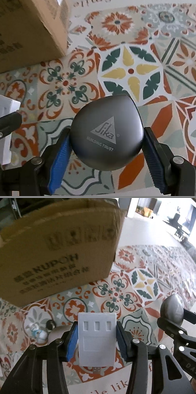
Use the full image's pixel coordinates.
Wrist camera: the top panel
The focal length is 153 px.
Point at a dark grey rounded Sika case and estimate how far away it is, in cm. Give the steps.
Location: (107, 132)
Edges: (71, 145), (142, 123)
Size in the image = √((142 − 71)² + (145 − 123)²) = 74 px
Actual size ≈ 5.1 cm
Distance from the camera = focal length × actual size / size in the image = 153 × 5.1 / 74 = 10.5 cm
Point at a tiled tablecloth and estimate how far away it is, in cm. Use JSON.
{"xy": [190, 60], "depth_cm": 20.0}
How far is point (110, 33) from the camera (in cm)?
23.4
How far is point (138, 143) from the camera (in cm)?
9.6
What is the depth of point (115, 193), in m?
0.15
